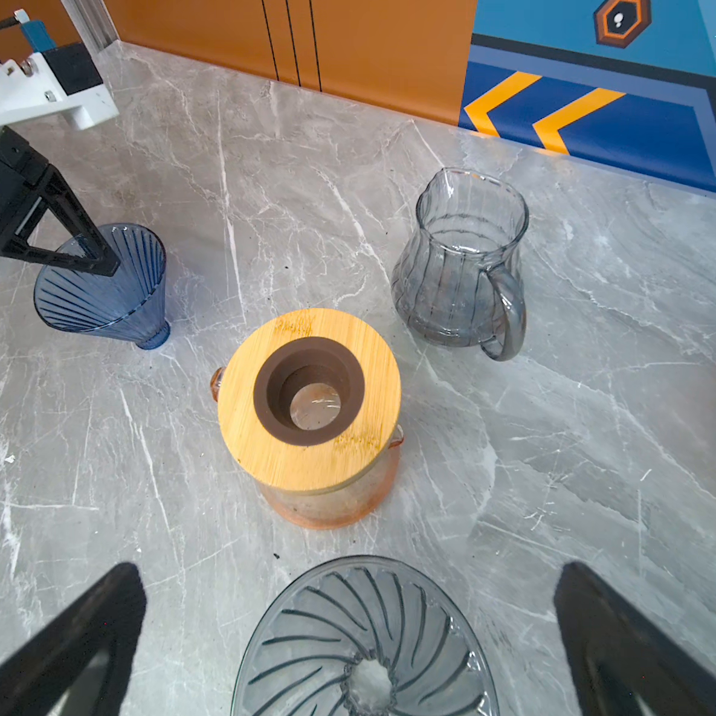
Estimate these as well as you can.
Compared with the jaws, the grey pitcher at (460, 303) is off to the right.
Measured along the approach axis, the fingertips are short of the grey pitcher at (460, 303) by 8.7in.
